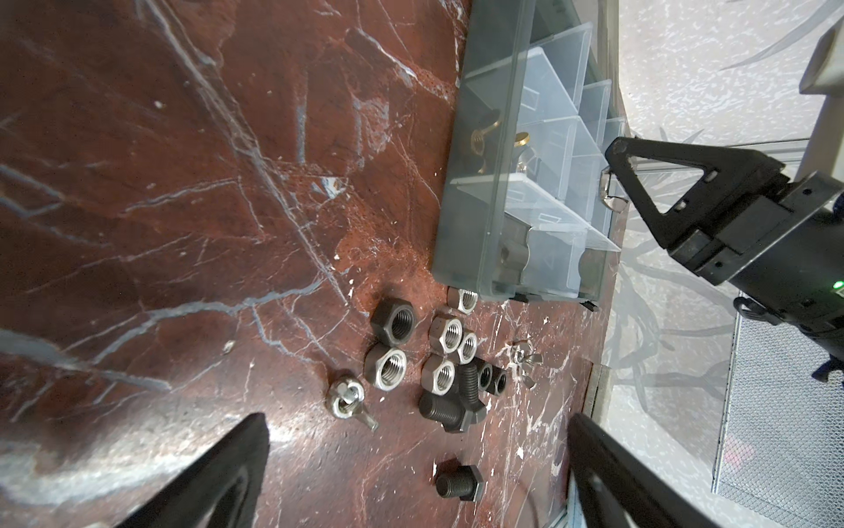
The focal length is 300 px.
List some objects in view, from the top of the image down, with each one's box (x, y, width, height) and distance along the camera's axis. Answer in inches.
1. clear plastic organizer box: [433, 24, 193, 276]; 7.1 in
2. silver hex nut: [447, 287, 31, 28]; 9.1 in
3. black hex nut: [371, 298, 45, 49]; 7.0 in
4. silver hex nut: [429, 314, 34, 41]; 8.2 in
5. silver hex nut: [457, 329, 21, 35]; 9.4 in
6. silver hex nut: [364, 343, 43, 48]; 7.2 in
7. silver hex nut: [421, 354, 34, 42]; 8.2 in
8. black hex nut: [471, 356, 22, 35]; 9.9 in
9. black bolt: [456, 363, 31, 61]; 9.2 in
10. black hex nut: [485, 366, 23, 30]; 11.2 in
11. silver hex nut: [326, 376, 39, 43]; 5.7 in
12. black bolt: [418, 391, 55, 42]; 8.5 in
13. black bolt: [436, 465, 49, 37]; 9.6 in

